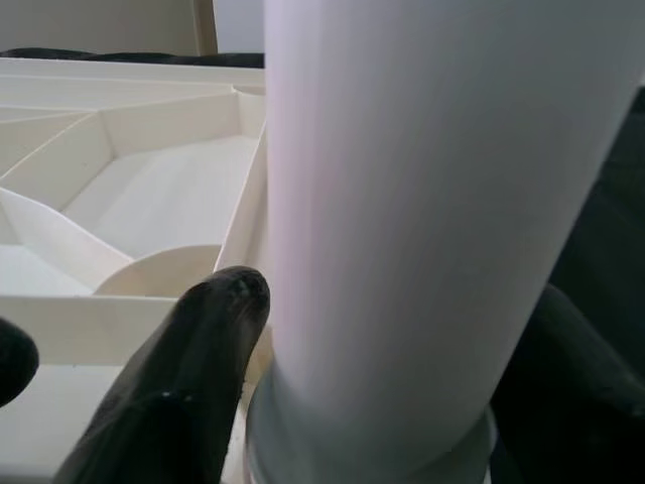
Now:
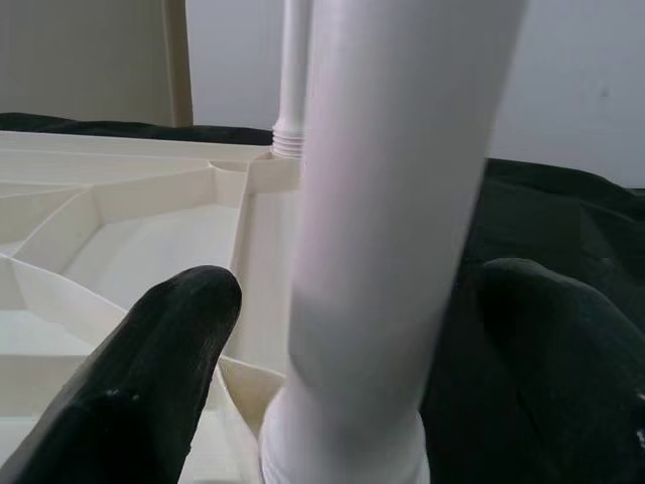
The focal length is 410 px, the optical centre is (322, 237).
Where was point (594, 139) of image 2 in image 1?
out of view
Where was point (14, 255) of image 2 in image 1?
[4, 184]
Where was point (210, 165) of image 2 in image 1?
[233, 90]
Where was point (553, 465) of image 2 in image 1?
on the gripper
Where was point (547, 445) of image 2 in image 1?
on the gripper
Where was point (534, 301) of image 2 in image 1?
on the gripper
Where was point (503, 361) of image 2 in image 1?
on the gripper
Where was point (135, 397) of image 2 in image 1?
on the gripper
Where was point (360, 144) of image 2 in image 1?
out of view
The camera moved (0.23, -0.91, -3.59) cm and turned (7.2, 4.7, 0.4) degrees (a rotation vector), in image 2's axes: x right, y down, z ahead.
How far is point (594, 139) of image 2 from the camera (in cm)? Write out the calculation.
In image 1: out of view, so can't triangulate
Depth by eye ~ 46.4 cm
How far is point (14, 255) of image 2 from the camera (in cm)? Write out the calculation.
In image 1: (4, 184)
Lens distortion: small
With the camera's turn undone = (4, 184) rotated by (-7.2, -4.7, -0.4) degrees = (-51, 236)
Disparity in x = -51 - 14 = -65 px
Pixels from centre = -51 - 322 = -373 px
Depth = (focal length * move right - pixels from centre * move ahead) / disparity = (410 * 0.23 - (-373) * (-3.59)) / (-65) = (94.3 - 1339.07) / (-65) = -1244.77 / (-65) = 19.2 cm
